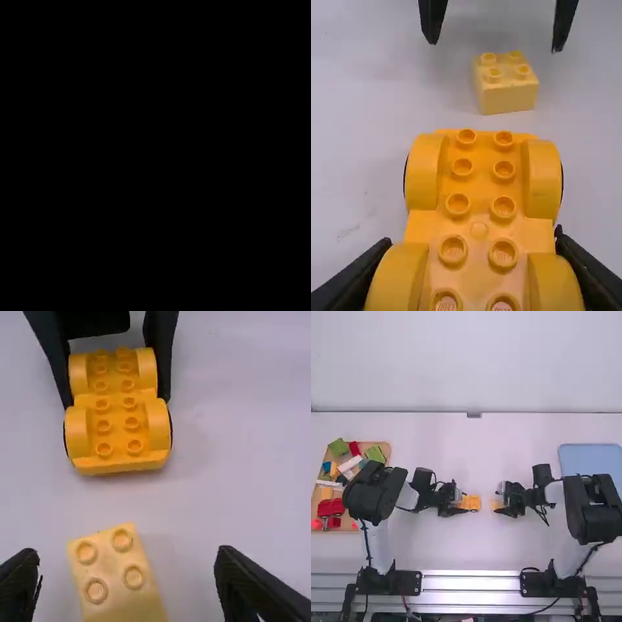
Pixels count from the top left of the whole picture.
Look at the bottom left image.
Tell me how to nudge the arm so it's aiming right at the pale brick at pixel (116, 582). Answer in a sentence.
Go 5 mm to the left and 15 mm down.
